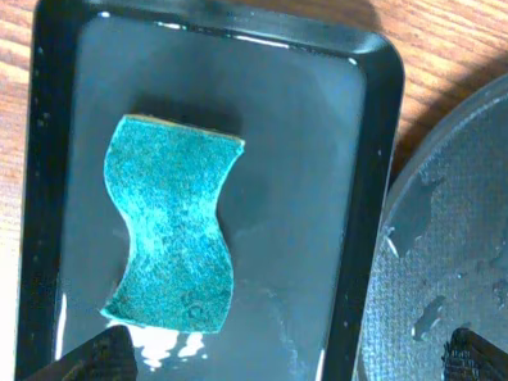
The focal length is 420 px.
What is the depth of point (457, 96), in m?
0.281
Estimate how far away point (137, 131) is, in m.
0.215
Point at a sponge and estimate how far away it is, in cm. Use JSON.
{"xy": [168, 158], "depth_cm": 22.0}
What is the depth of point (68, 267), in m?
0.245
